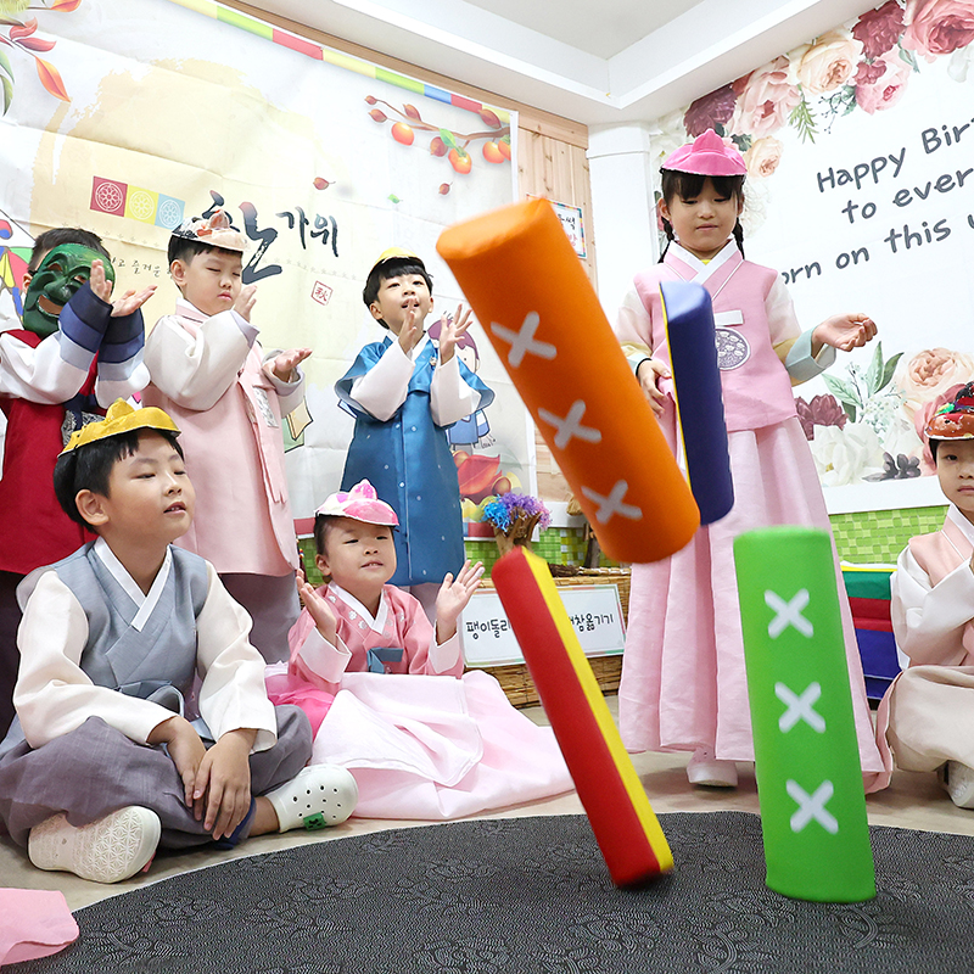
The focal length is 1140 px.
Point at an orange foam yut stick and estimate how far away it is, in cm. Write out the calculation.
Location: (571, 379)
Edges: (487, 214), (665, 557)
Apparent size = √((665 - 487)² + (557 - 214)²) = 386 px
Physical size ≈ 38.8 cm
Distance = focal length × physical size / apparent size = 1140 × 38.8 / 386 = 114.6 cm
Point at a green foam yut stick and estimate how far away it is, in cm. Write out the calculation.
Location: (802, 717)
Edges: (779, 527), (826, 901)
Apparent size = √((826 - 779)² + (901 - 527)²) = 377 px
Physical size ≈ 42.0 cm
Distance = focal length × physical size / apparent size = 1140 × 42.0 / 377 = 127.0 cm
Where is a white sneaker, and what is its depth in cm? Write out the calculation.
Location: (96, 844)
Edges: (27, 851), (157, 839)
Apparent size = √((157 - 27)² + (851 - 839)²) = 131 px
Physical size ≈ 18.8 cm
Distance = focal length × physical size / apparent size = 1140 × 18.8 / 131 = 163.6 cm
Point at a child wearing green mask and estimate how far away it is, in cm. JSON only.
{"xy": [42, 419], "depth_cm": 236.5}
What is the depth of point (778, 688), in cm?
127.5
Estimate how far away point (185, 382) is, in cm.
238.6
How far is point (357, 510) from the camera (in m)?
2.51
